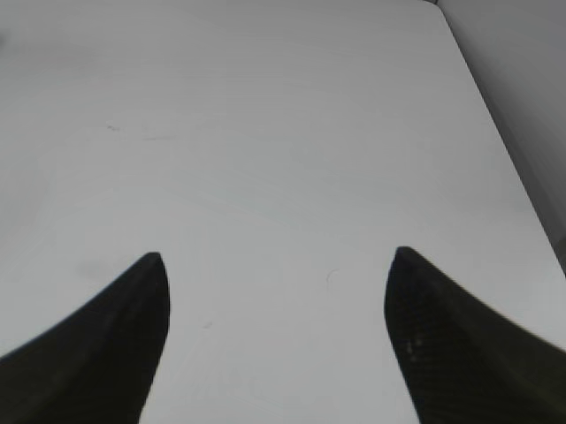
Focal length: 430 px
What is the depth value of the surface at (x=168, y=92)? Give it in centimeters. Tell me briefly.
47.9cm from the camera.
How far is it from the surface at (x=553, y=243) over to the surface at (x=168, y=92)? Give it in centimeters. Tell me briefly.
roughly 44.9cm
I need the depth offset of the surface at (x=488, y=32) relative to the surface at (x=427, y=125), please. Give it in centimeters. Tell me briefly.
Roughly 9.6cm farther from the camera.
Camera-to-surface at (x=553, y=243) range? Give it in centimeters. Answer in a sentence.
I'd say 47.2cm.
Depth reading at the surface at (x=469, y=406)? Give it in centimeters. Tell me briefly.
Estimated at 7.8cm.
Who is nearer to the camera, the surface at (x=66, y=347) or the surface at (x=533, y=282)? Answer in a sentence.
The surface at (x=66, y=347) is the nearer one.
